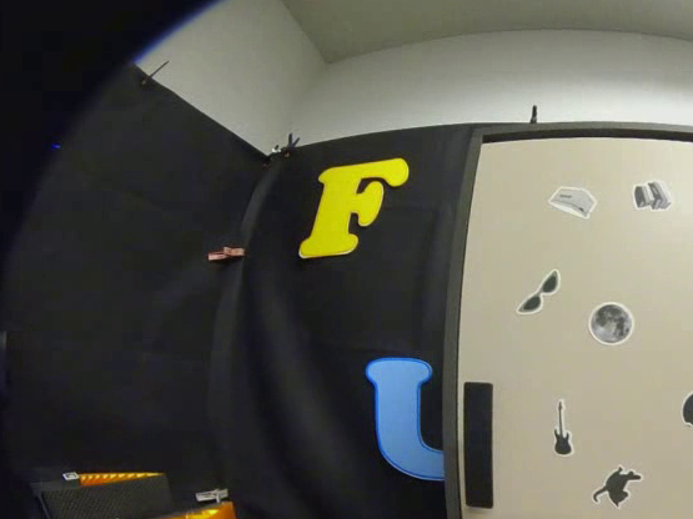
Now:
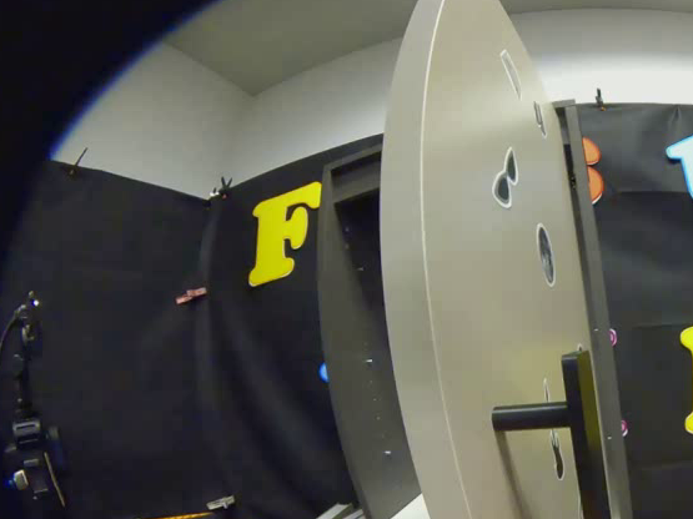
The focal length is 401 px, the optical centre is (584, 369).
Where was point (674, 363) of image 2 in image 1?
out of view
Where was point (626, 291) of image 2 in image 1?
out of view
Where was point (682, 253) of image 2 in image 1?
out of view
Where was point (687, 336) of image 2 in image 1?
out of view
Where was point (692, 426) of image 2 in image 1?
out of view
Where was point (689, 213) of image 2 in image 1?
out of view
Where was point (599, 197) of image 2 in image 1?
out of view
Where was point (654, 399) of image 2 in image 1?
out of view
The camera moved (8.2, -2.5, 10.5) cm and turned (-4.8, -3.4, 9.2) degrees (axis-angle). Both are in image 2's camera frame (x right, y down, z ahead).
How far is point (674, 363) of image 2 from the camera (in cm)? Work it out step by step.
Match in image 1: out of view, so can't triangulate
Estimated depth ≈ 43.0 cm
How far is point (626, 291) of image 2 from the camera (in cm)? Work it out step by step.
Match in image 1: out of view, so can't triangulate
Estimated depth ≈ 41.9 cm
